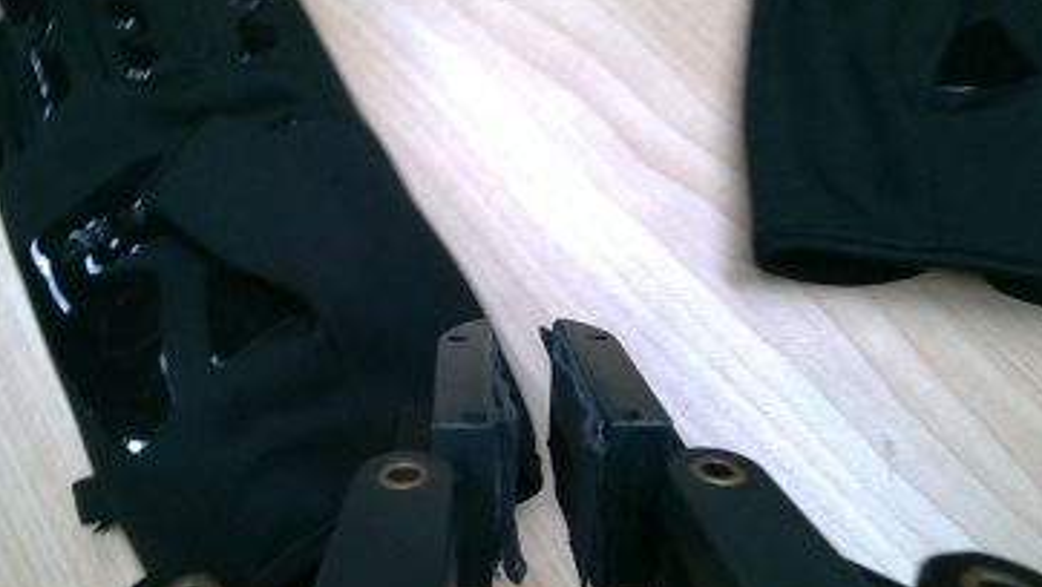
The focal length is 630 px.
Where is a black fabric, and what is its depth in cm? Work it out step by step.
Position in the image: (251, 292)
Edges: (37, 314), (414, 206)
Size in the image = √((414 − 37)² + (314 − 206)²) = 392 px
True size ≈ 9.6 cm
Distance from the camera = focal length × true size ÷ size in the image = 630 × 9.6 ÷ 392 = 15.4 cm
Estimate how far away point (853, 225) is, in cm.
15.2
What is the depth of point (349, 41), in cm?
18.8
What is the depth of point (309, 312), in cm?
14.2
